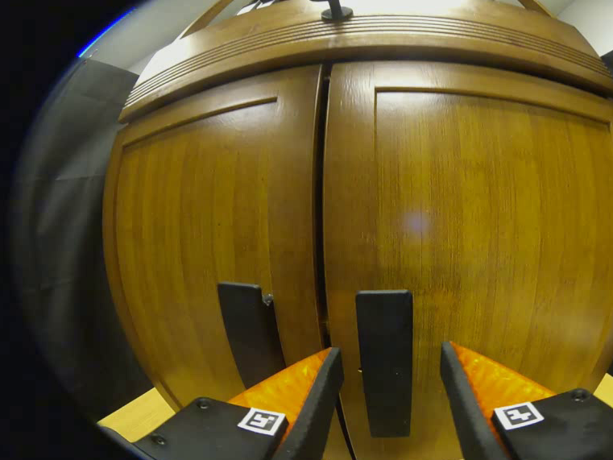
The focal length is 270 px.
How far into the scene is the spot at column 428, row 155, counting from the camera? Give it in cm. 14.8 cm.
Which is closest to the camera between the spot at column 268, row 303 and the spot at column 182, row 213? The spot at column 268, row 303.
What distance is the spot at column 435, row 401 from the camera at? Give it in cm. 15.2 cm.
Find the distance between the spot at column 478, row 312 and the camera. Give it in cm. 14.0 cm.
Compute the depth of the spot at column 202, row 230 in camera coordinates. Give it in cm. 20.2 cm.
Give me the direct distance from the spot at column 268, row 303 to the spot at column 222, row 101. Give it in cm. 19.4 cm.
Checking: how far is the spot at column 428, row 155 from the spot at column 435, row 401? Give it in cm. 22.5 cm.
